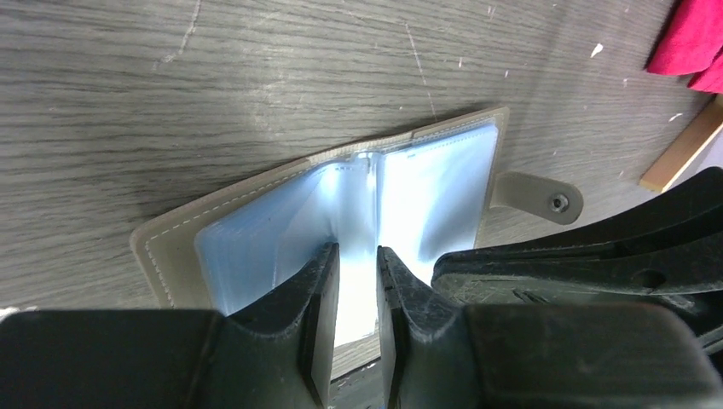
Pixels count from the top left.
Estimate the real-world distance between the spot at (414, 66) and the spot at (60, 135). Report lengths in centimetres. 10.8 centimetres
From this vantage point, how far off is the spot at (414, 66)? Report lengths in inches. 5.3 inches
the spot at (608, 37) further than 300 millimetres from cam No
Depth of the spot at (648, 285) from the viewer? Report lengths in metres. 0.125 metres
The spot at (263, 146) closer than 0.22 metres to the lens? Yes
